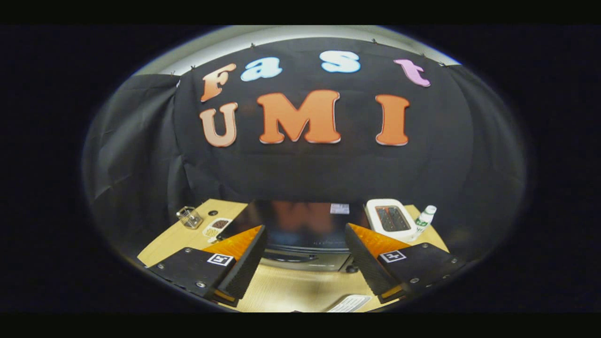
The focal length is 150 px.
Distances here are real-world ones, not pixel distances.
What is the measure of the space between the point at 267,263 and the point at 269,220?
0.16 metres

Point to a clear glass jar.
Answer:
(189, 217)

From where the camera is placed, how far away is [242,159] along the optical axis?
0.75 meters

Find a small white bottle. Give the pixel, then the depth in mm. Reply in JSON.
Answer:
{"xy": [425, 220], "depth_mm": 357}

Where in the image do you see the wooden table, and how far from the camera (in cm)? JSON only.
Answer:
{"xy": [291, 287], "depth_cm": 31.9}

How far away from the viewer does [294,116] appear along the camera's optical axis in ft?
1.95

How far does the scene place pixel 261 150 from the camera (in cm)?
70.2

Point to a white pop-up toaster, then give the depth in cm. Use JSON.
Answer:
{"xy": [392, 219], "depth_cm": 42.1}

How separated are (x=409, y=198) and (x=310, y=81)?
798 millimetres

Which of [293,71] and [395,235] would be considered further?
[293,71]

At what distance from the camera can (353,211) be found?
42.3 centimetres

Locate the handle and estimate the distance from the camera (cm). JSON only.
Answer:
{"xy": [293, 258], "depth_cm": 27.4}

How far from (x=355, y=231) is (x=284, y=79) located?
2.217 ft

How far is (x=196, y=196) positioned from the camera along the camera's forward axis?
3.500 ft

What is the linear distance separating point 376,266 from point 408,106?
0.72 m

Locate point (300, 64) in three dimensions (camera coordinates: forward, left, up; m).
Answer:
(0.488, 0.016, 0.541)

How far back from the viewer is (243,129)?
0.67 meters

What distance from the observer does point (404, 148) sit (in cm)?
56.7

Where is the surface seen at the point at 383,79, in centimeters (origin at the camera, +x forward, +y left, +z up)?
(46.5, -33.9, 46.7)

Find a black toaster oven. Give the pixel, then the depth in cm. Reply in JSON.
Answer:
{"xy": [300, 225], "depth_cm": 37.5}

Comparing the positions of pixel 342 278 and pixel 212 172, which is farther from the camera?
pixel 212 172

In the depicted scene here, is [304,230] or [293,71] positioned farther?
[293,71]

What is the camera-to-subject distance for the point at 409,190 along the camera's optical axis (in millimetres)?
645
